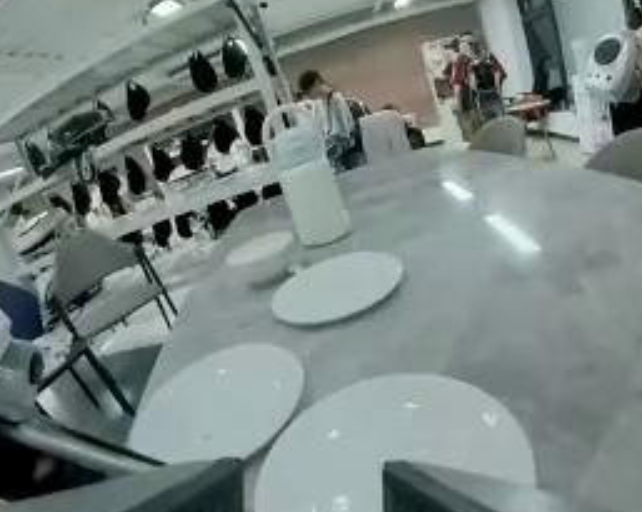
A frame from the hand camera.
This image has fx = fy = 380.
The Euclidean distance from the surface at column 600, row 260 to the surface at column 56, row 66 measures 4.81m.
The distance from the camera to the surface at column 413, row 73 is 4.74m.
Along the camera's viewing axis, the surface at column 56, row 66 is 3.35m out.
Relative to the camera, the surface at column 335, row 273 sits at a depth of 0.46m.
The vector from the surface at column 335, row 273 to the surface at column 103, row 355 has a length of 2.24m.
The depth of the surface at column 600, row 260 is 0.31m.
From the surface at column 480, row 228 to the surface at column 413, row 73 it is 5.00m.
